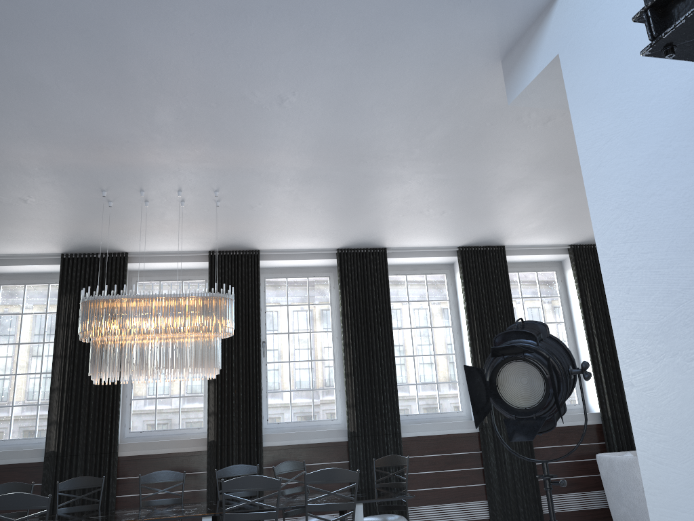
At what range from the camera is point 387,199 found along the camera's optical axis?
5.85 metres

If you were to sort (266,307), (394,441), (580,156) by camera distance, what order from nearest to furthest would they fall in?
(580,156) → (394,441) → (266,307)

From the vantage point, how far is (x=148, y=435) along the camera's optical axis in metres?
6.76

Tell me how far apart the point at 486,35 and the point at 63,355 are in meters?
5.50

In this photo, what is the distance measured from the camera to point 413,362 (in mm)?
7456

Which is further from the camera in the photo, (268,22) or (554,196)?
(554,196)

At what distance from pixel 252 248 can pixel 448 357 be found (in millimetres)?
2799

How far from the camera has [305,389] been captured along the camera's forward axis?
720cm

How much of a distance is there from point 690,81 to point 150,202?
178 inches

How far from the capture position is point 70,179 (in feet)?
16.2

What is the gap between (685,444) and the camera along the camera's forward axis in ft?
7.48

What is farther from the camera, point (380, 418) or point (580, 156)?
point (380, 418)

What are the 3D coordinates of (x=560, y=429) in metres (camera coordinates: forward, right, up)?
(7.11, 2.53, -2.29)

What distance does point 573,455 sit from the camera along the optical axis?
705 cm

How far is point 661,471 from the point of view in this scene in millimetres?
2395

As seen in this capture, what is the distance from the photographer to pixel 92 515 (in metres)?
4.68

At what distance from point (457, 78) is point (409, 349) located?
4.40 meters

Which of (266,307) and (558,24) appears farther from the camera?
(266,307)

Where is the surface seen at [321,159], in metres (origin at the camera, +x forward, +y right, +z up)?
(4.88, -0.21, 0.63)

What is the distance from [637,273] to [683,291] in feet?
0.83

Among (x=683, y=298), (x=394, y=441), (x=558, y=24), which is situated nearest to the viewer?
(x=683, y=298)

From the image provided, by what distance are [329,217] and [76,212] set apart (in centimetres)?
243

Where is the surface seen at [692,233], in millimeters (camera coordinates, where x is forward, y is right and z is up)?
(2264, 1304, 10)
